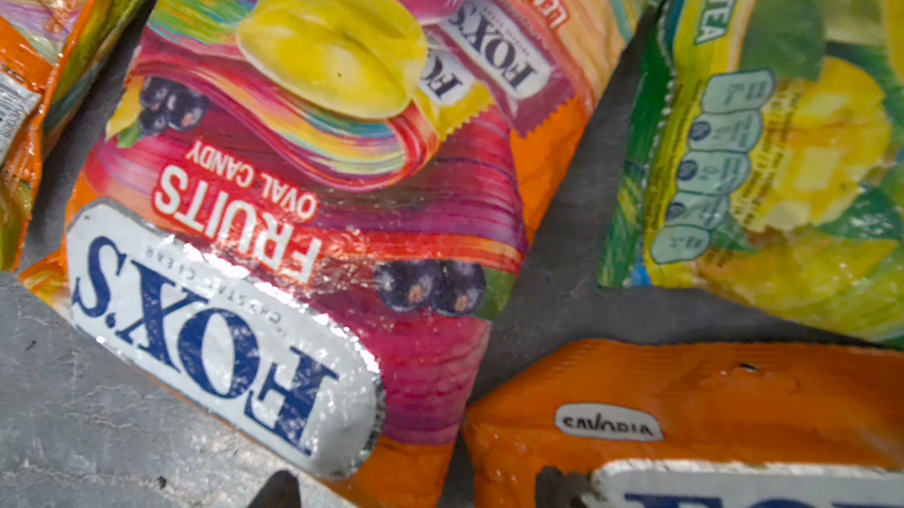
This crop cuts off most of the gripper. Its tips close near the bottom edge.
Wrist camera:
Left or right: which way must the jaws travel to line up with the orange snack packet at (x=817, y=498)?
Right, no doubt.
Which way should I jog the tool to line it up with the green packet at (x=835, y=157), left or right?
From what I can see, right.
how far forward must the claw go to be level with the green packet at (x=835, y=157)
0.020 metres or so.
